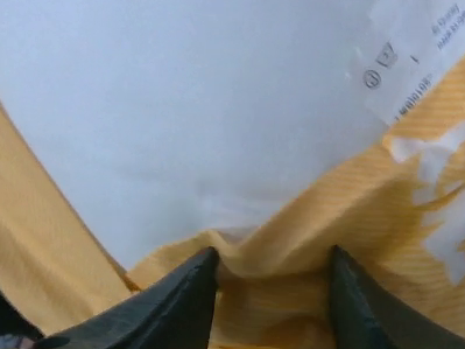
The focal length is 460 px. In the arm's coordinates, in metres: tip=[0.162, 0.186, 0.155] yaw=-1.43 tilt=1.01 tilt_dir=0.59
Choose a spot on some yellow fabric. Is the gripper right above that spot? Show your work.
Yellow fabric: at (270, 319)
Going straight down, the gripper lands at: (272, 262)
Offset right in the picture ≈ -0.005 m
Offset up in the picture ≈ -0.020 m
Picture right, in the arm's axes = (cos(yaw), sin(yaw)) = (cos(-1.43), sin(-1.43)) = (0.140, -0.990)
Picture up, in the arm's axes = (-sin(yaw), cos(yaw)) = (0.990, 0.140)
Move = offset right × picture right + offset up × picture up = -0.005 × (0.140, -0.990) + (-0.020) × (0.990, 0.140) = (-0.021, 0.002) m
New position = tip + move = (0.162, 0.186) + (-0.021, 0.002) = (0.141, 0.188) m
Distance to move = √((-0.021)² + 0.002²) = 0.021 m
Lined up (within 0.02 m)? 0.021 ≥ 0.02, so no
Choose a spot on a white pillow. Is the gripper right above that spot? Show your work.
White pillow: at (167, 64)
Going straight down, the gripper lands at: (272, 262)
Offset right in the picture ≈ -0.033 m
Offset up in the picture ≈ 0.066 m
Picture right, in the arm's axes = (cos(yaw), sin(yaw)) = (cos(-1.43), sin(-1.43)) = (0.140, -0.990)
Picture up, in the arm's axes = (-sin(yaw), cos(yaw)) = (0.990, 0.140)
Move = offset right × picture right + offset up × picture up = -0.033 × (0.140, -0.990) + 0.066 × (0.990, 0.140) = (0.061, 0.042) m
New position = tip + move = (0.162, 0.186) + (0.061, 0.042) = (0.223, 0.228) m
Distance to move = √(0.061² + 0.042²) = 0.074 m
Lined up (within 0.02 m)? 0.074 ≥ 0.02, so no
